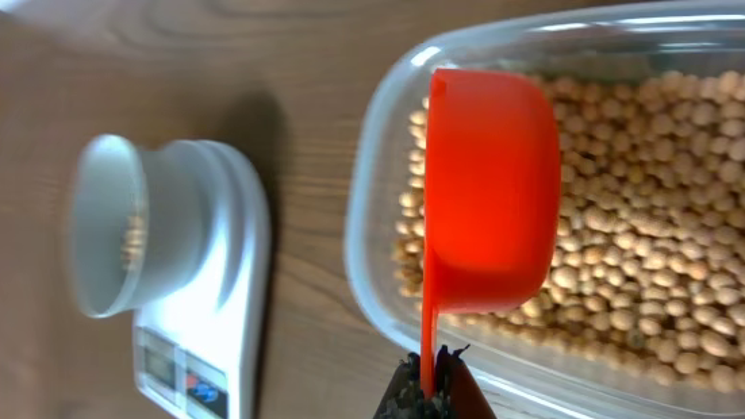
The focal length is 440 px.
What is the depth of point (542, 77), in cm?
15.1
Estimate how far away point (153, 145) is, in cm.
42.9
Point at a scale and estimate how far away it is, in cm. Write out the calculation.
Position in the image: (194, 295)
Edge pixels: (76, 288), (262, 299)
Size in the image = sqrt((262 - 76)^2 + (299 - 288)^2) = 186 px
Physical size: about 13.3 cm
Depth = focal length * physical size / size in the image = 440 * 13.3 / 186 = 31.5 cm
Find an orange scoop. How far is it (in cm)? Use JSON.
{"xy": [494, 164], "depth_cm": 9.4}
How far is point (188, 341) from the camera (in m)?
0.336
